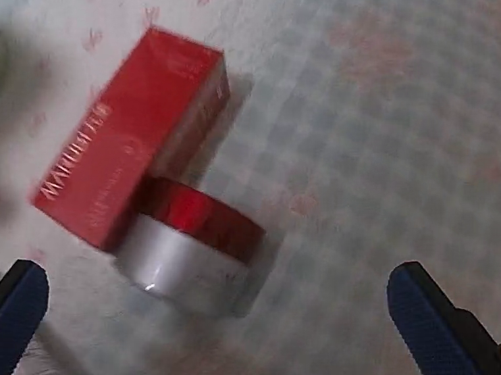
- Width across the red box @ 160,103, please. Use mm.
- approximately 52 mm
- How far from the camera would you say the red box @ 160,103 is in mm?
- approximately 177 mm
- how long the red box @ 160,103 is in mm?
- approximately 103 mm
